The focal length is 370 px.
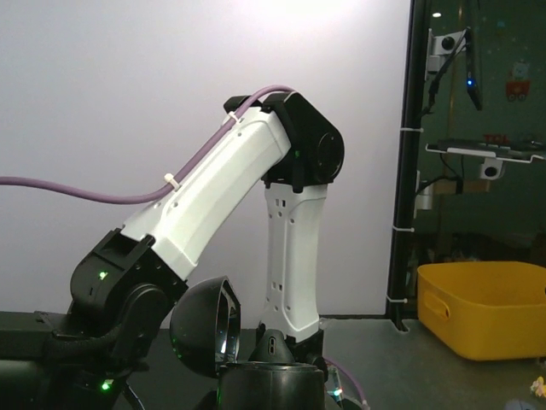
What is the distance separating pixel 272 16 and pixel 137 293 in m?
0.629

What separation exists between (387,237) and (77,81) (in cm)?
71.4

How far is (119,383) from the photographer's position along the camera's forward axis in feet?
0.904

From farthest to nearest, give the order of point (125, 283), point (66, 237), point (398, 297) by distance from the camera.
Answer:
1. point (398, 297)
2. point (66, 237)
3. point (125, 283)

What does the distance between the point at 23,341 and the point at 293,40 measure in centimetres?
67.4

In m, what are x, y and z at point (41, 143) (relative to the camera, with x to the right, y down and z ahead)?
(-0.465, -0.122, 0.735)

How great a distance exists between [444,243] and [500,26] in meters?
1.538

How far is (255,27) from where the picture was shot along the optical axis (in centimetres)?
72.1

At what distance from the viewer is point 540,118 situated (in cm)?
258.3

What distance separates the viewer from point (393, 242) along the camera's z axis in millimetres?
806

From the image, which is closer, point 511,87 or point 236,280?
point 236,280

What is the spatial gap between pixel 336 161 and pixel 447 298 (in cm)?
43.3

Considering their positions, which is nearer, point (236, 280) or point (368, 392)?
point (368, 392)

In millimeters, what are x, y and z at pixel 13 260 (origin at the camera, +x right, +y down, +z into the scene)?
(-552, 119, 773)

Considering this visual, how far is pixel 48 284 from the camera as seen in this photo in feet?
2.577

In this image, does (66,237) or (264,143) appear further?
(66,237)

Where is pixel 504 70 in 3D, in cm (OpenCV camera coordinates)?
(156.5, -90.7, 251.1)

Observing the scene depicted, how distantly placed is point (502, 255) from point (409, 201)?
260.9 centimetres

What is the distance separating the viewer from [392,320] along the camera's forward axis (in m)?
0.823

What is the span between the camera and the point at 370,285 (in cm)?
83.4

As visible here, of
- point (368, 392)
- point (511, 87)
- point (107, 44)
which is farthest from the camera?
point (511, 87)

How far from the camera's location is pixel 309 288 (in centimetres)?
46.2

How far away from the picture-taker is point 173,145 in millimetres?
752
